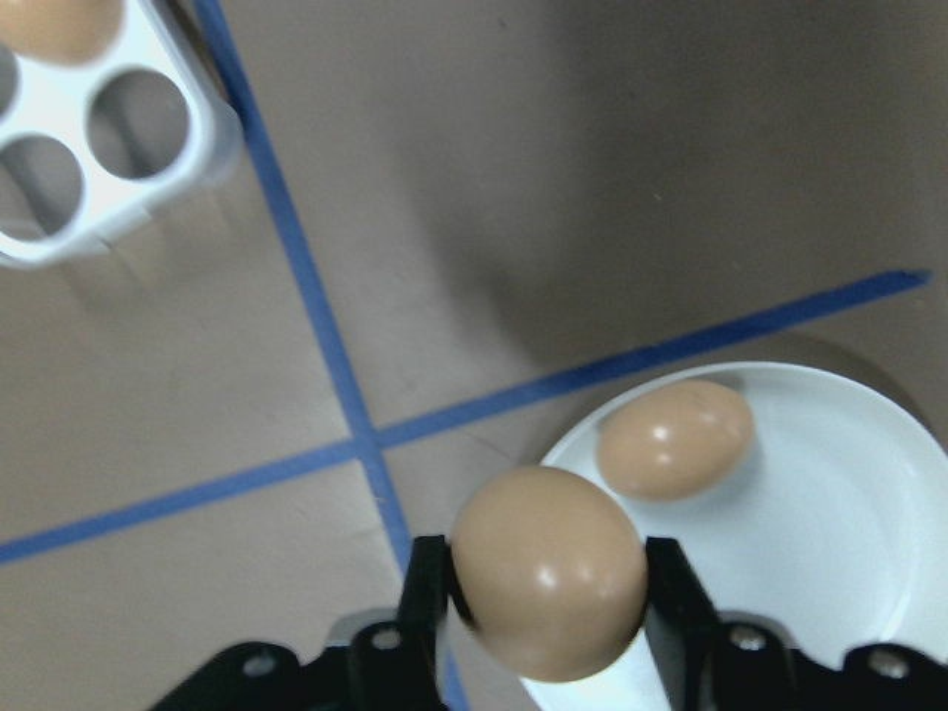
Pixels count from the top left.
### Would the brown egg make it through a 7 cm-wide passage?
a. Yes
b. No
a

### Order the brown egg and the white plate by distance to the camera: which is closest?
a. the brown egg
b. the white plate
a

